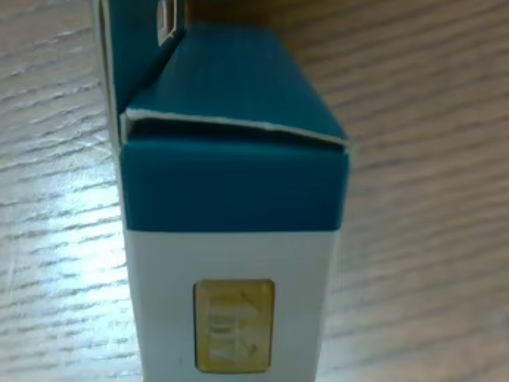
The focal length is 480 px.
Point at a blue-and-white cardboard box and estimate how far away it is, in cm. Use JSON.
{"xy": [227, 134], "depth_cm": 4.2}
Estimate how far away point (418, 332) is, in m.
0.152
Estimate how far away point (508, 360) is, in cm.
15.7
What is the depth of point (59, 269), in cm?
14.2
